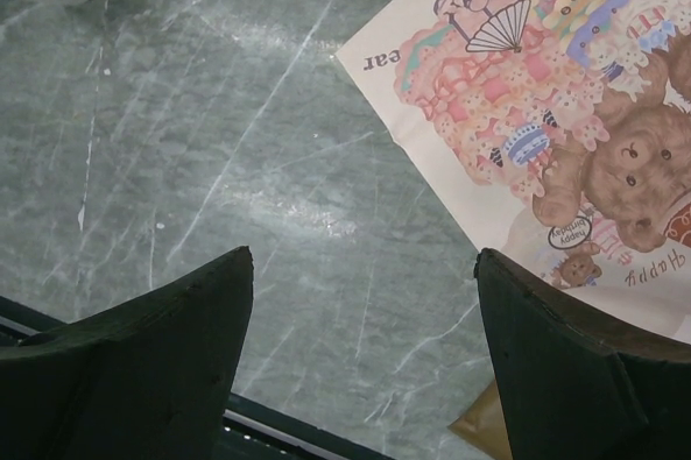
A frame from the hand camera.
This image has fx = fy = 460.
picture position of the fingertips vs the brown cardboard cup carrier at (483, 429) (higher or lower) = higher
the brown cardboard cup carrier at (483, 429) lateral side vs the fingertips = right
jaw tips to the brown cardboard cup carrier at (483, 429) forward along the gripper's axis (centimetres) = 0.5
